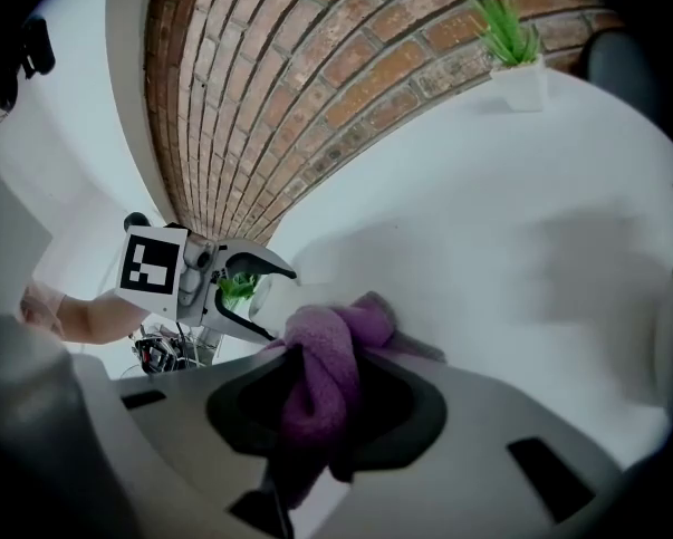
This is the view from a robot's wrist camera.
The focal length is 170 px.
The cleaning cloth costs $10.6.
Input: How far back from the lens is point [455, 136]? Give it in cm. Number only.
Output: 13.4
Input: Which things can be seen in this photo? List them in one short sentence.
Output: There are two grippers, a cloth, two green plants, a white table, a brick wall, a square black-and-white marker and part of a person's arm.
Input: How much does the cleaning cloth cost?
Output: The cleaning cloth costs $10.6.
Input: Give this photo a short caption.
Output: Robot grippers with a cloth and potted plant
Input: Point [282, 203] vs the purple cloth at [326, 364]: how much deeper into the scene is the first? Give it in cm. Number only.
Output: 51.8
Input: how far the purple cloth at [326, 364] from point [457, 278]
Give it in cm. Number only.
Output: 8.8
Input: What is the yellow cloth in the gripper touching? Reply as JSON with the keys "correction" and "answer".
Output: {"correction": "The cloth is purple, not yellow.", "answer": "It is touching a white pot."}
